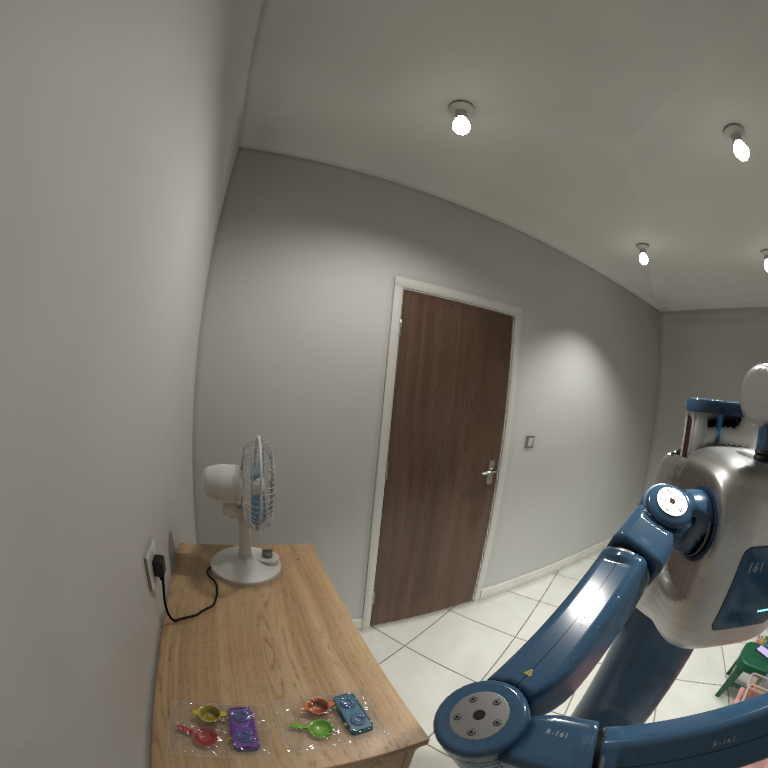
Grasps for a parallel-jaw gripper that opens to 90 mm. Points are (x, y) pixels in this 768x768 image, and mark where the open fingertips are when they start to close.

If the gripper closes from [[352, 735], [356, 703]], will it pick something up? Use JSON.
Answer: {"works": false, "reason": "too_narrow"}

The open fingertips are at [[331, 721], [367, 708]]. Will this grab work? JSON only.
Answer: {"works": true}

